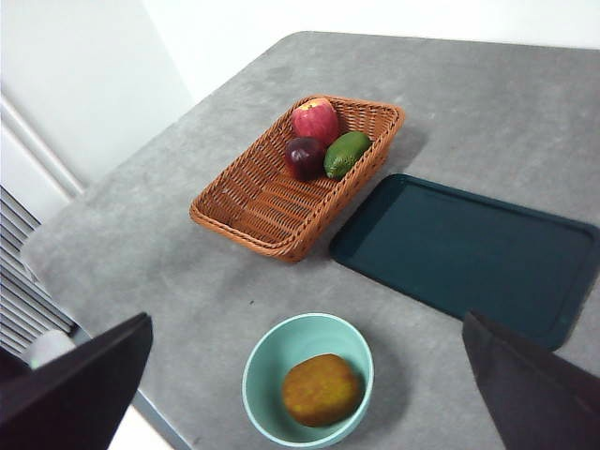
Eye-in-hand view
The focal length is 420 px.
**From this photo, how wide is the orange-brown fruit? A rough figure will do.**
For the orange-brown fruit, the width is 70 mm.

**From the camera, how far is the brown wicker basket? A rough figure will do.**
The distance between the lens and the brown wicker basket is 618 mm.

**Ranking the plate and the orange-brown fruit by distance from the camera, which comes out farther?**
Between the orange-brown fruit and the plate, the one that lies farther from the camera is the plate.

